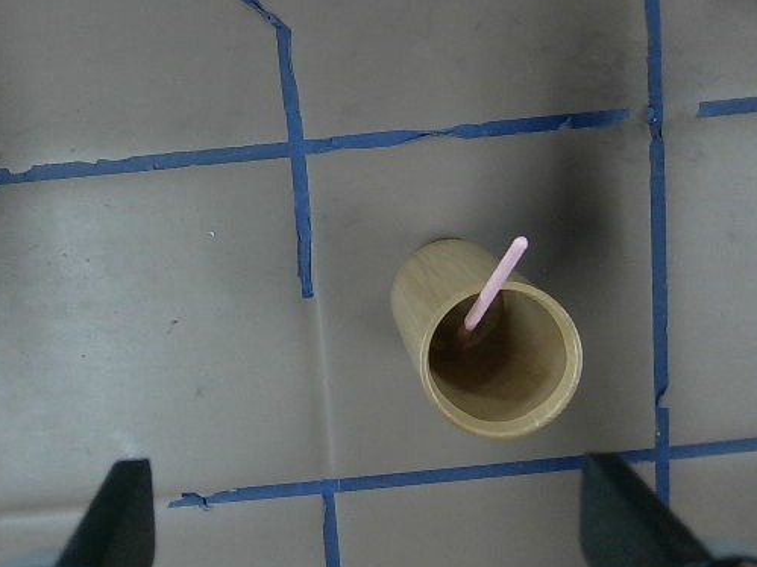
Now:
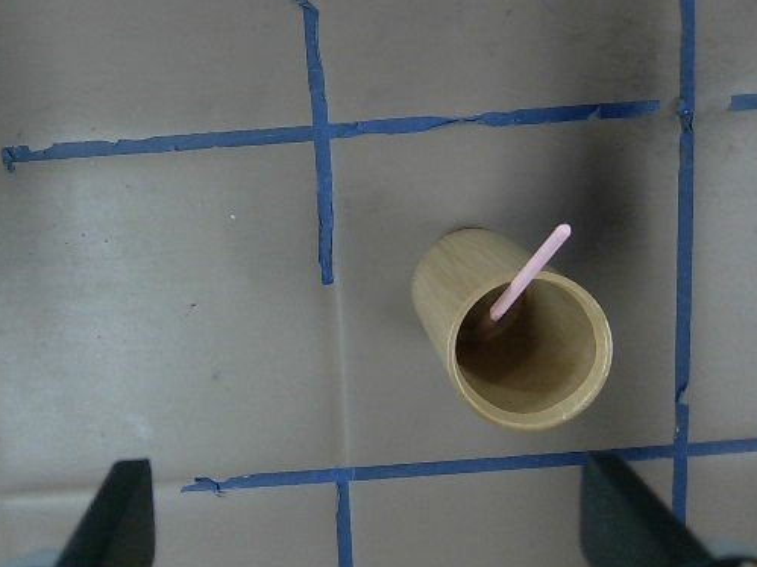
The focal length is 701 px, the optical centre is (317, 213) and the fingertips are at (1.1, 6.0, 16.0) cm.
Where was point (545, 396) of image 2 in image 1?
[519, 404]
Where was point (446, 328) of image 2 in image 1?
[419, 339]
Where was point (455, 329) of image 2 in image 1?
[427, 340]
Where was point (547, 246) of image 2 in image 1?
[509, 257]
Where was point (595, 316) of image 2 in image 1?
[564, 323]
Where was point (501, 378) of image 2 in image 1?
[477, 387]
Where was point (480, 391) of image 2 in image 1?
[455, 401]
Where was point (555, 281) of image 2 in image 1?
[523, 290]
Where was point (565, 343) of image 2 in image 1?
[538, 351]
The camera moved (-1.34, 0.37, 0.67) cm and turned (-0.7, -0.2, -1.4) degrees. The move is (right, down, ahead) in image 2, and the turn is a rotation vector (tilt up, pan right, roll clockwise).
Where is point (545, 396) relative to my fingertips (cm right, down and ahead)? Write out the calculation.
In image 1: (519, 404)
Lens distortion: small
Without the rotation = (519, 404) rotated by (0.7, 0.2, 1.4) degrees = (516, 400)
Shift in x = 516 - 545 = -29 px
Pixels from centre = 516 - 317 = 199 px
Depth = (focal length * move right - pixels from centre * move ahead) / shift = (701 * (-1.34) - 199 * 0.67) / (-29) = (-939.34 - 133.33) / (-29) = -1072.67 / (-29) = 37.0 cm
Right of the camera = (x - centre x) * depth / focal length = (545 - 317) * 37.0 / 701 = 12.0 cm
Down from the camera = (y - centre y) * depth / focal length = (396 - 213) * 37.0 / 701 = 9.7 cm
From the fingertips = (right, down, depth) - fingertips = (12.0, 9.7, 37.0) - (1.1, 6.0, 16.0) = (10.9, 3.7, 21.0) cm
Between the fingers? no
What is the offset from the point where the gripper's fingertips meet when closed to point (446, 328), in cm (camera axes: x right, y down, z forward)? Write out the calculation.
In image 1: (419, 339)
Lens distortion: small
Without the rotation = (419, 339) rotated by (0.7, 0.2, 1.4) degrees = (418, 333)
Shift in x = 418 - 446 = -28 px
Pixels from centre = 418 - 317 = 101 px
Depth = (focal length * move right - pixels from centre * move ahead) / shift = (701 * (-1.34) - 101 * 0.67) / (-28) = (-939.34 - 67.67) / (-28) = -1007.01 / (-28) = 36.0 cm
Right of the camera = (x - centre x) * depth / focal length = (446 - 317) * 36.0 / 701 = 6.6 cm
Down from the camera = (y - centre y) * depth / focal length = (328 - 213) * 36.0 / 701 = 5.9 cm
From the fingertips = (right, down, depth) - fingertips = (6.6, 5.9, 36.0) - (1.1, 6.0, 16.0) = (5.5, -0.1, 20.0) cm
Between the fingers? no
